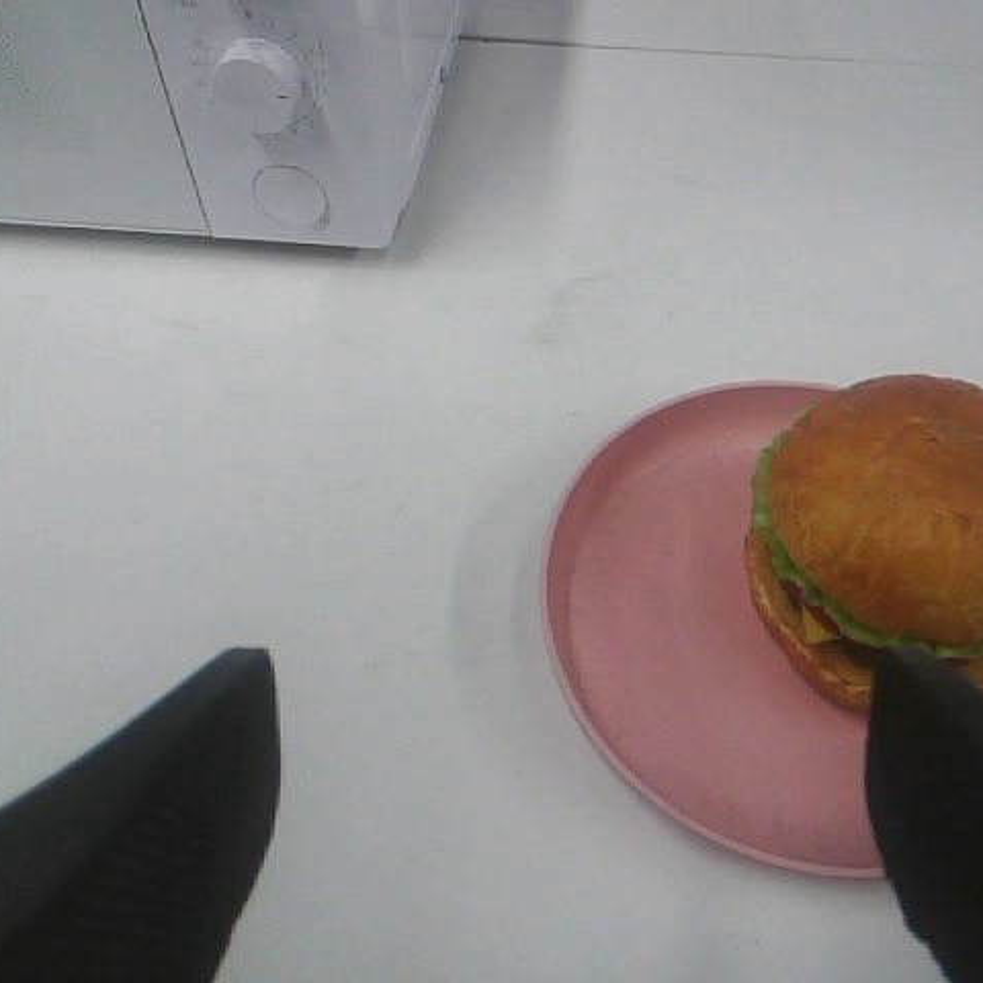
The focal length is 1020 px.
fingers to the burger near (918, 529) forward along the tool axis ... 0.192 meters
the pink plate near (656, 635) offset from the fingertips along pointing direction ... 0.243 meters
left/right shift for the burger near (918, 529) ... Right by 0.112 meters
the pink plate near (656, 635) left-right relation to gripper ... Right
